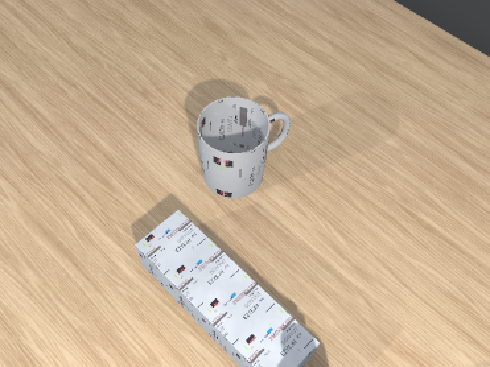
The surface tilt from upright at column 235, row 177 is 1°.
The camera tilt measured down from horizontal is 58°.
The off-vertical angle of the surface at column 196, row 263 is 90°.
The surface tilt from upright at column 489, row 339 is 90°.
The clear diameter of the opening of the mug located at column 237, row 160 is 84 millimeters.
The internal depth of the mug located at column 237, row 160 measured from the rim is 100 millimeters.
